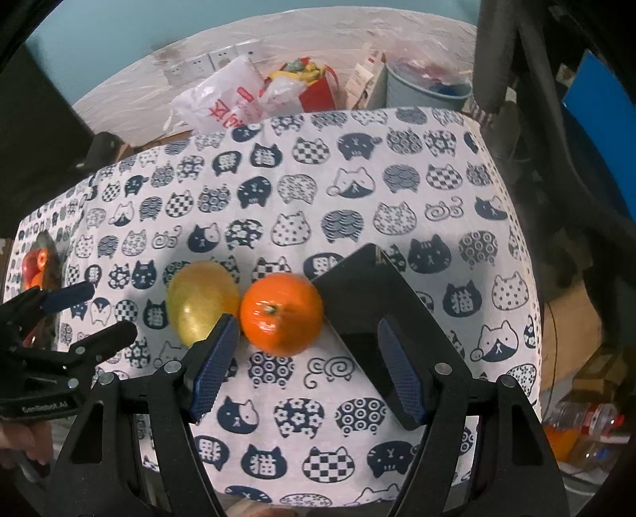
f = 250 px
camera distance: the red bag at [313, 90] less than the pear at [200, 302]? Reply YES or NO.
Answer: NO
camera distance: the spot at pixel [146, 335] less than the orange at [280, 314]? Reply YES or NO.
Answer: NO
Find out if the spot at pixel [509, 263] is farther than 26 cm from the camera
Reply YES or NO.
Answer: NO
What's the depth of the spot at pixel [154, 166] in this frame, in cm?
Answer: 27.4 cm
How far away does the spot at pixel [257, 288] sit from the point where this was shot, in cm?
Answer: 17.7 cm
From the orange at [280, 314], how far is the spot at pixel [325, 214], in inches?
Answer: 4.7 in
